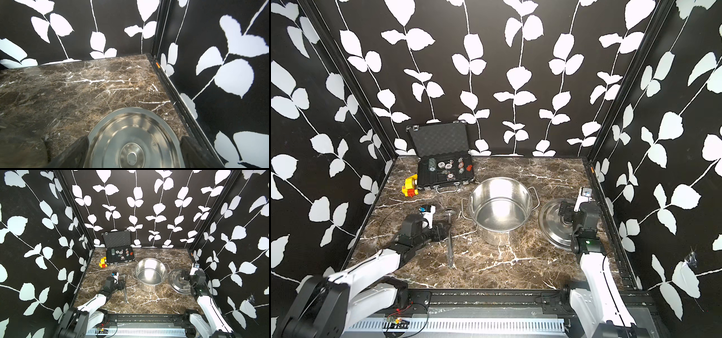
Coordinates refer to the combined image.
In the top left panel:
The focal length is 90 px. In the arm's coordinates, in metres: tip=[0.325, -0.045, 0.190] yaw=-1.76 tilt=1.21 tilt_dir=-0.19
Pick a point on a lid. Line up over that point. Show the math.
Lid: at (110, 131)
Spot straight below the gripper: (132, 163)
Error right in the image: about -0.065 m
Error up in the image: about 0.068 m
Image right, in the arm's axes = (cos(yaw), sin(yaw)) = (cos(-1.76), sin(-1.76)) = (-0.188, -0.982)
Image up, in the arm's axes = (-sin(yaw), cos(yaw)) = (0.982, -0.188)
Move = error right * image right + error up * image up = -0.065 * (-0.188, -0.982) + 0.068 * (0.982, -0.188) = (0.079, 0.051) m
Target = tip + move = (0.325, -0.045) + (0.079, 0.051) = (0.404, 0.006) m
Distance to move = sqrt(0.079^2 + 0.051^2) = 0.094 m
Lined up before moving (within 0.02 m)? 0.094 >= 0.02, so no
